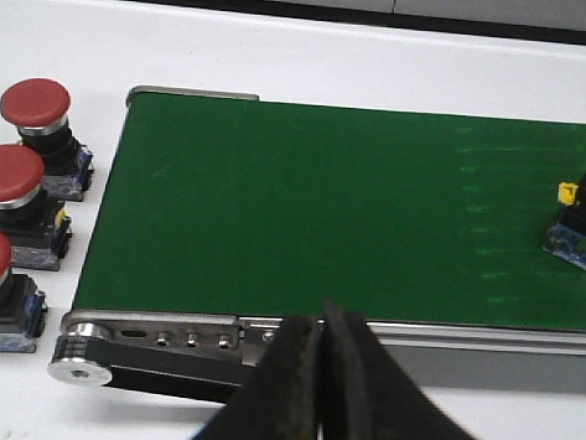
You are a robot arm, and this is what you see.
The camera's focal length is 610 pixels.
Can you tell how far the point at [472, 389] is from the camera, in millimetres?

344 millimetres

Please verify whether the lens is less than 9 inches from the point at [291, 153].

no

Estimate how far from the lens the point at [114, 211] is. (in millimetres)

321 millimetres

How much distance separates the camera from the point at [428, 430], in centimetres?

7.4 centimetres

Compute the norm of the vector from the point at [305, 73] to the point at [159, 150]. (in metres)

0.192 metres

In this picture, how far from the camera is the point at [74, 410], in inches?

12.9 inches

